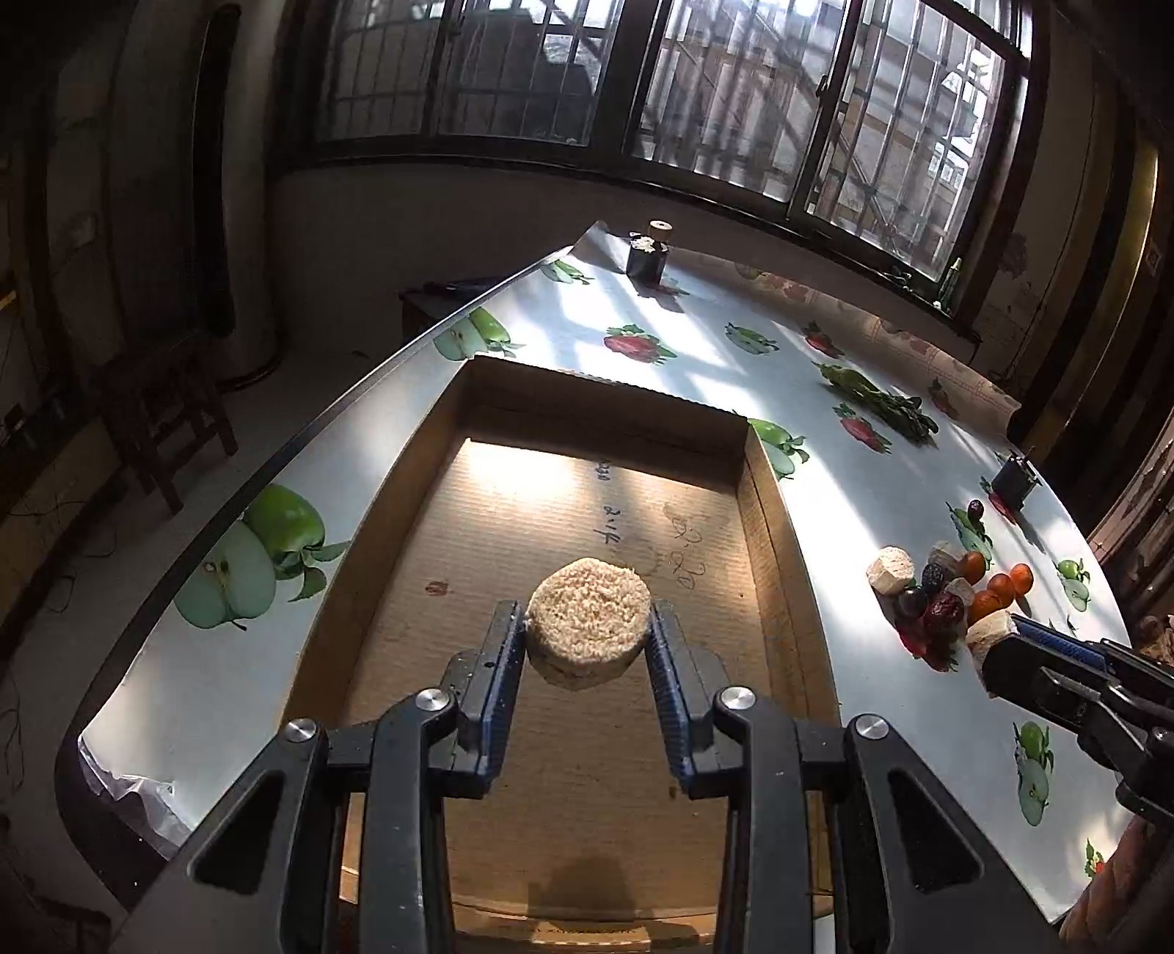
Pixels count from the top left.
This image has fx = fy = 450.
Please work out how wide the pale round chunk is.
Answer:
About 30 millimeters
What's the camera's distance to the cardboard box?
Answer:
About 166 millimeters
